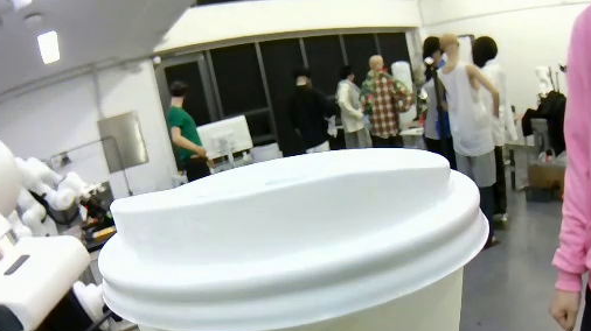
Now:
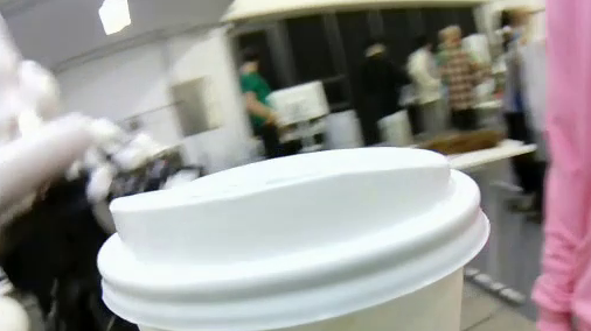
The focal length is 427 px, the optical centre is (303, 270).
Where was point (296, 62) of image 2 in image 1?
[220, 96]
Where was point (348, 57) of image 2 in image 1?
[271, 90]
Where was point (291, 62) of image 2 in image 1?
[215, 96]
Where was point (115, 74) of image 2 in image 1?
[44, 108]
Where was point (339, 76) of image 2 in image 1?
[262, 109]
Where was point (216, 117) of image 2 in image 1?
[144, 151]
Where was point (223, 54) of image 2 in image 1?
[152, 87]
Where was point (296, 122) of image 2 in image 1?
[221, 157]
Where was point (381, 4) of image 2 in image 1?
[310, 32]
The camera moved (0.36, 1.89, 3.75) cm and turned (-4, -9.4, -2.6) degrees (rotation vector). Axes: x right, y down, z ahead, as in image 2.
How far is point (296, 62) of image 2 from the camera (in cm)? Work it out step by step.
In image 1: (220, 96)
Lens distortion: too large to triangulate
Depth ≈ 572.3 cm
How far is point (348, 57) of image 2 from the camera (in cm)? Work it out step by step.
In image 1: (271, 90)
Lens distortion: too large to triangulate
Depth ≈ 577.1 cm
